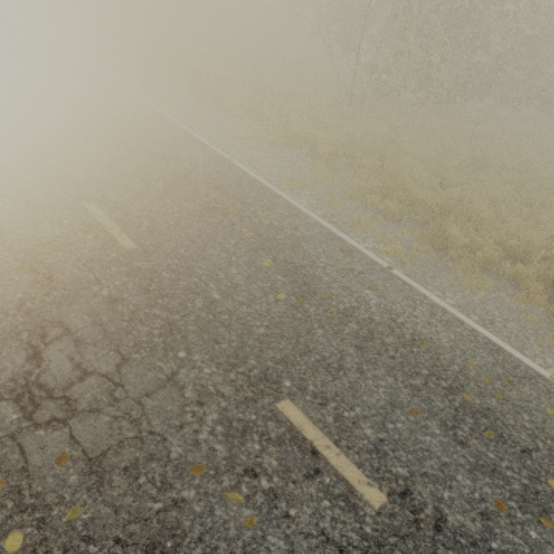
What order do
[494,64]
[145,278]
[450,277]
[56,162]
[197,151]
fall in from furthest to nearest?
[494,64] → [197,151] → [56,162] → [450,277] → [145,278]

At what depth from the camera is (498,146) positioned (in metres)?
17.1

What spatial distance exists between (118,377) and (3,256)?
107 inches

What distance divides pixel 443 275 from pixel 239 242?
3642 mm

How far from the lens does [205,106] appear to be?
1554cm

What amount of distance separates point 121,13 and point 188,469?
24748 mm

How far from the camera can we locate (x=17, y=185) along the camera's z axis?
8.59 metres

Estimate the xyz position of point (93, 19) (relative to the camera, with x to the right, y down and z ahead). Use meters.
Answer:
(-6.89, -9.75, 22.34)

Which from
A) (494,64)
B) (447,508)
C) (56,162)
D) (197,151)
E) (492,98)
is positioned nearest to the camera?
(447,508)

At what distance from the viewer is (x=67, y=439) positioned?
4.47 meters

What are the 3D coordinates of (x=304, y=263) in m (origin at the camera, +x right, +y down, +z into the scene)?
(0.47, -0.17, 7.89)

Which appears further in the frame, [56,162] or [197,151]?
[197,151]

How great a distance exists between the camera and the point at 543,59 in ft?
70.4

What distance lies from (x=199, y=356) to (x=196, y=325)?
57 cm

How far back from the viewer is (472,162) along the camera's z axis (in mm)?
14621

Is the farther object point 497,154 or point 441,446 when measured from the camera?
point 497,154

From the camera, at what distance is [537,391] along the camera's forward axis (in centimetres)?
591

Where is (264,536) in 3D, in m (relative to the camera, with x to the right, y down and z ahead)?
(-0.10, 2.09, 3.78)

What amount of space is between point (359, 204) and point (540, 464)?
23.9 feet

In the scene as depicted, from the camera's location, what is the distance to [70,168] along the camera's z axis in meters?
9.45

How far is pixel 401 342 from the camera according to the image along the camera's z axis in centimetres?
639

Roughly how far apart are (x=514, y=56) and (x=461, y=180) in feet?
37.5

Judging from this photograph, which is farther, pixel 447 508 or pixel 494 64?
pixel 494 64
